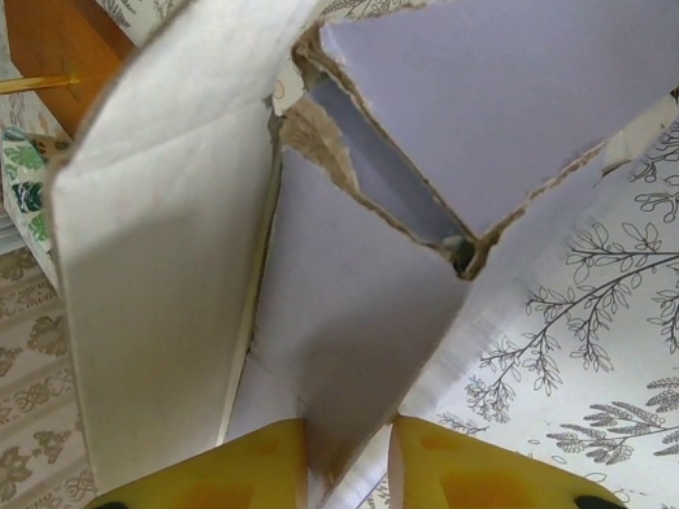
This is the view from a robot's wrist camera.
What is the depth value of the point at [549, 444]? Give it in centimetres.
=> That's 22.1 cm.
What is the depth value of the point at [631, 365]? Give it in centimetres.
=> That's 18.2 cm.
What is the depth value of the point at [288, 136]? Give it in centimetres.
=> That's 6.8 cm.
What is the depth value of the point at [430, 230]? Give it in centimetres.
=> That's 6.1 cm.
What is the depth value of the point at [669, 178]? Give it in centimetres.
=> That's 15.2 cm.
